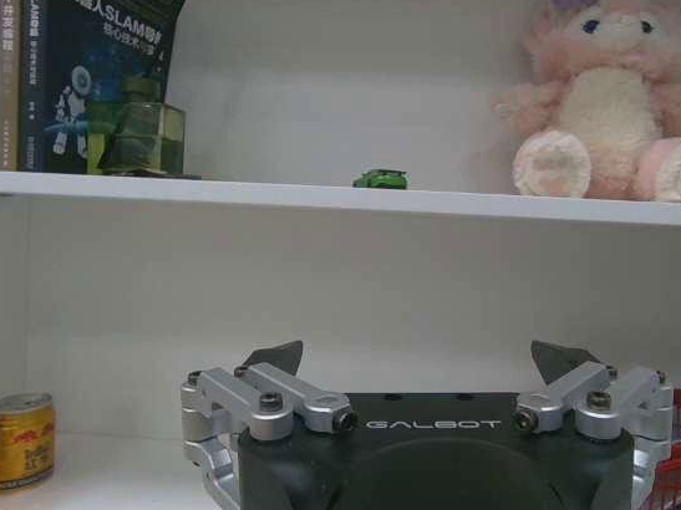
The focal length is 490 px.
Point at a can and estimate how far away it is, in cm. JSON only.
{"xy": [24, 438], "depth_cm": 53.5}
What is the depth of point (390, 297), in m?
0.655
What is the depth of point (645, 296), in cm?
64.0
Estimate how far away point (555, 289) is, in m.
0.645
